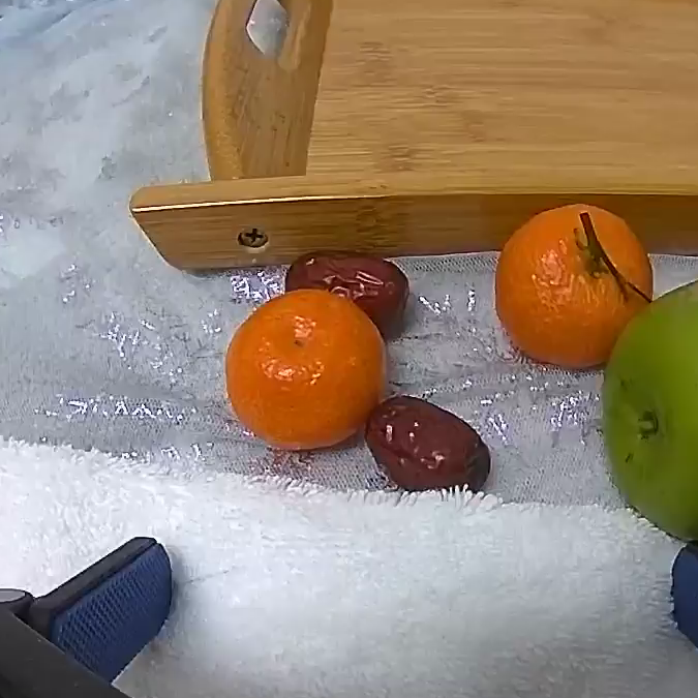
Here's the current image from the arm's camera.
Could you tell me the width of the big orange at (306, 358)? 3.5 cm
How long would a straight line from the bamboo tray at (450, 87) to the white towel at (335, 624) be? 20.5 cm
